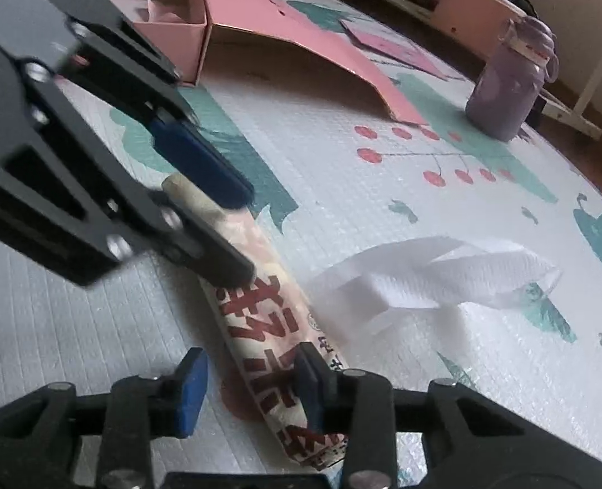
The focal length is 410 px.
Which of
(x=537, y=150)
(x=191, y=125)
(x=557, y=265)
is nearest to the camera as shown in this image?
(x=191, y=125)

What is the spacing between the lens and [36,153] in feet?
0.278

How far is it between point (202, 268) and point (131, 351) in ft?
0.172

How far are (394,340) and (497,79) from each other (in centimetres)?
46.2

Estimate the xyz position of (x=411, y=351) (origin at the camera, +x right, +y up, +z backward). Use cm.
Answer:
(5.9, -5.5, -20.7)

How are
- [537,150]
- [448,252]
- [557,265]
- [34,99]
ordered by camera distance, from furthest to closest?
[537,150] → [557,265] → [448,252] → [34,99]

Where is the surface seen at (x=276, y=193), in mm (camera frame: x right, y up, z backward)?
(-16, 33, -266)

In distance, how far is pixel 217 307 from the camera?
164 mm

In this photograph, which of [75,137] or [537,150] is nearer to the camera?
[75,137]

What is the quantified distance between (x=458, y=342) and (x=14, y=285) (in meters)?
0.235

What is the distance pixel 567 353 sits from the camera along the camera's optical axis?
0.826 ft

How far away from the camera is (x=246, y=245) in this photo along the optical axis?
179 millimetres

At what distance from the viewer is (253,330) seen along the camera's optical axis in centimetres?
15.3

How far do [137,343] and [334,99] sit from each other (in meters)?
0.339

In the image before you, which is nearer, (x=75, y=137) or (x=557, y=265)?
(x=75, y=137)

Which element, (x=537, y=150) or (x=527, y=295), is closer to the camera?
(x=527, y=295)

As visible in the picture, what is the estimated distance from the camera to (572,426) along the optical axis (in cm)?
20.3

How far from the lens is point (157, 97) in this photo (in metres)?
0.150

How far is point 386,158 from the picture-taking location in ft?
1.170

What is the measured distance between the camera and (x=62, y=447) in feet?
0.208

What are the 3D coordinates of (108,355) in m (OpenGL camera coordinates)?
(-0.078, -0.046, -0.152)
